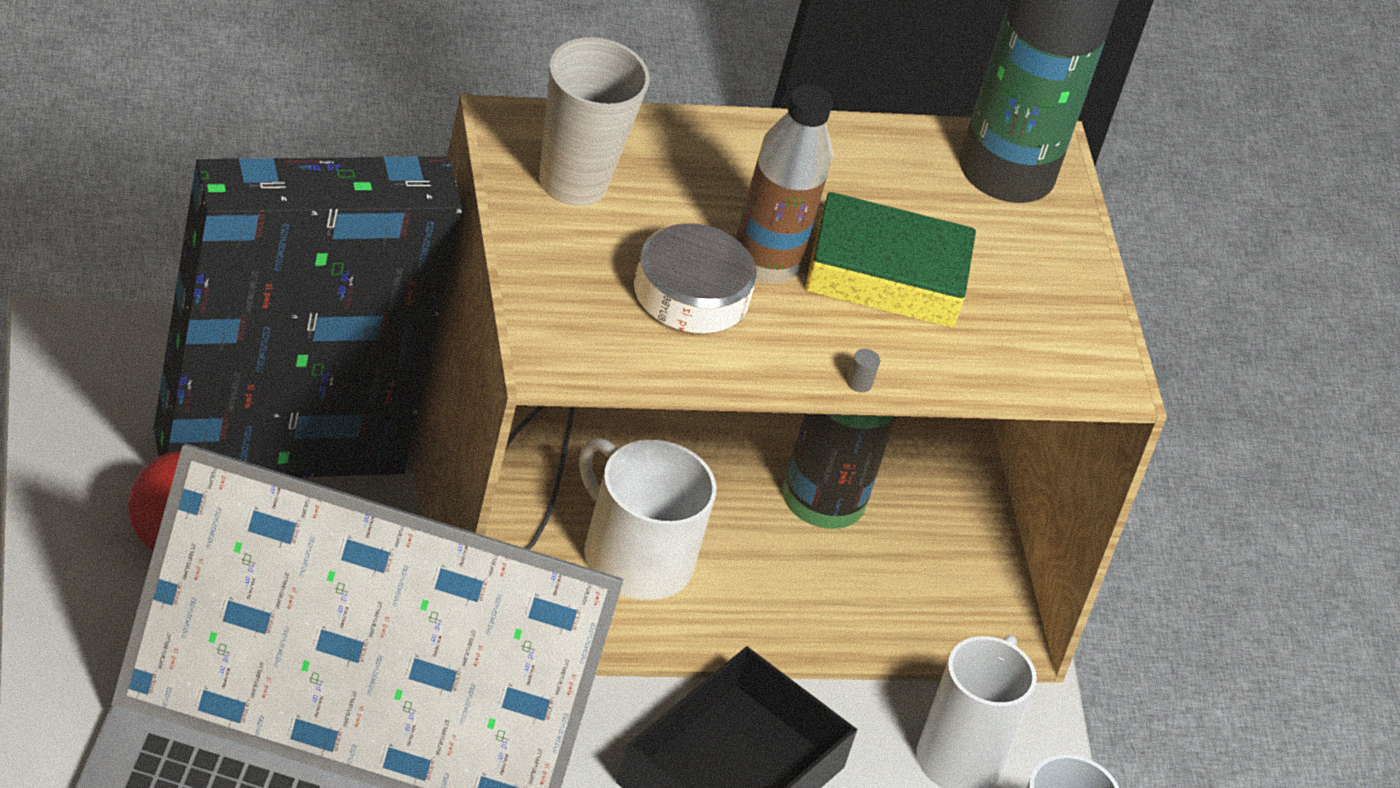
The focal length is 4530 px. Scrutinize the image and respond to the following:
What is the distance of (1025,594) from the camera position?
354.2 centimetres

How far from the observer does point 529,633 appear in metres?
3.24

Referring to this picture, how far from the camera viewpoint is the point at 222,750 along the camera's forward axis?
128.82 inches

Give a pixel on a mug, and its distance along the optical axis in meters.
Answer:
(647, 514), 3.513 meters

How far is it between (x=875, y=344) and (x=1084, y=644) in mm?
1232

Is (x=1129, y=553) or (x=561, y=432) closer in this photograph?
(x=561, y=432)

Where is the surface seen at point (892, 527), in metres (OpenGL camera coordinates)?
(0.152, -0.105, -3.564)

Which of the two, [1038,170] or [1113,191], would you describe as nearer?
[1038,170]

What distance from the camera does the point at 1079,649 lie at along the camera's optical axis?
14.574 ft

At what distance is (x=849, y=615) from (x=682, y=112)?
0.41 m

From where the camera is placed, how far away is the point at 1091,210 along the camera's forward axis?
3421 mm

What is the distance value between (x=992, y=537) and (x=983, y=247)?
30.6 cm

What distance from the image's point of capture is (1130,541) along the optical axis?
4558mm

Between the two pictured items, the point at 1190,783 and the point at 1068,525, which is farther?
the point at 1190,783

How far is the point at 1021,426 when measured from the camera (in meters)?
3.59

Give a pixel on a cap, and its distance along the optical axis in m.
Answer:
(863, 370), 3.222 m

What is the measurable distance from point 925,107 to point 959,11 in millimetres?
135

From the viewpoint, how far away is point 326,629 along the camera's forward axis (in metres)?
3.25

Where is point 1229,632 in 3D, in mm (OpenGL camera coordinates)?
(526, -237, -4498)
